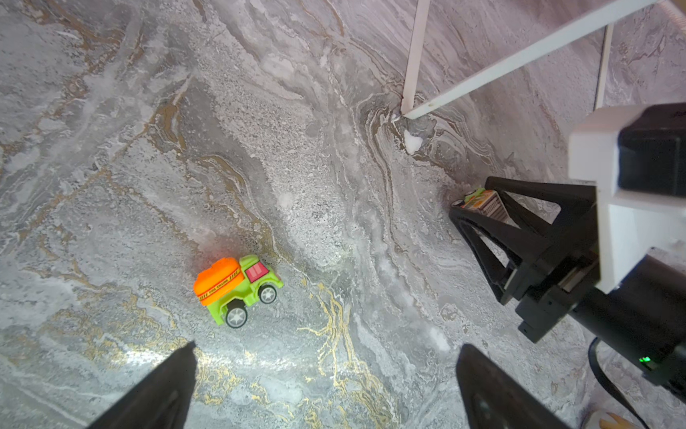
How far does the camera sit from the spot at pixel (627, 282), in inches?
It's roughly 6.8 in from the lens.
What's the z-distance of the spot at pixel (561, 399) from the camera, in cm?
It's 36.0 cm away.
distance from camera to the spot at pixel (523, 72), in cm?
The depth is 30.7 cm.
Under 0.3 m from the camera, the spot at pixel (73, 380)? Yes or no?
Yes.
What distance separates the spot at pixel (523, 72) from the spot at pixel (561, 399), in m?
Approximately 0.373 m.
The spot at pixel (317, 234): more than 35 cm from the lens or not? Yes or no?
No.
